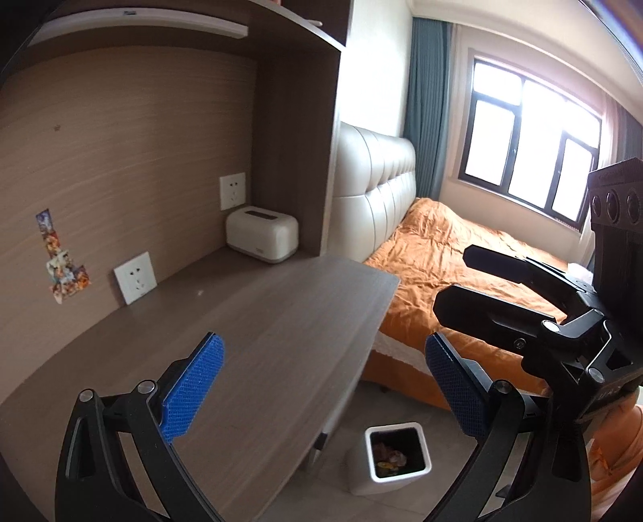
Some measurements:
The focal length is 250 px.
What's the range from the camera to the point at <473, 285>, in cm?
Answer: 106.0 cm.
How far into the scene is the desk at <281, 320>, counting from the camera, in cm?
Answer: 41.6 cm.
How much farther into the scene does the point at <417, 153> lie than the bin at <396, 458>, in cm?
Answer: 135.8 cm.
